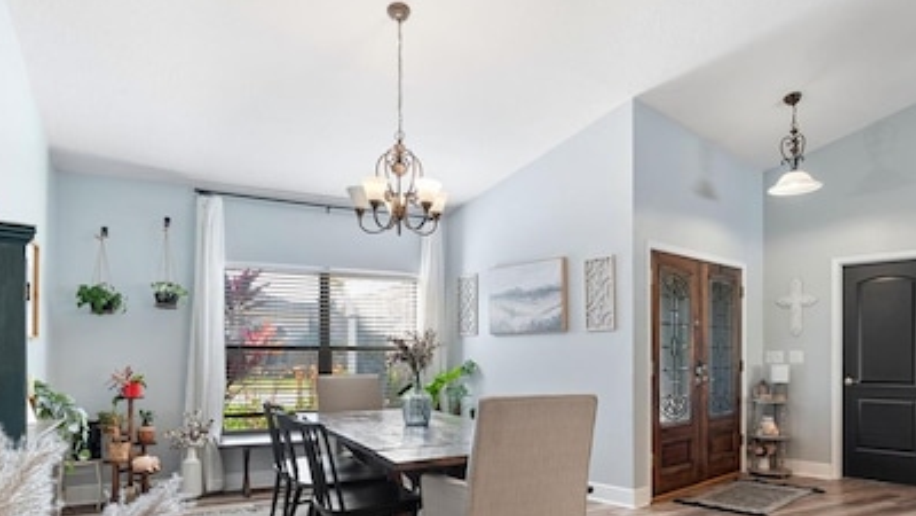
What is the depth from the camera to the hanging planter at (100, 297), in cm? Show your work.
Opposite edges: (76, 299), (124, 299)
True span parallel to the image plane ≈ 38.2 cm
Apparent span = 124 - 76 = 48 px
Focal length ≈ 620 px
Distance from the camera = focal length * true span / apparent span = 620 * 38.2 / 48 = 493.4 cm
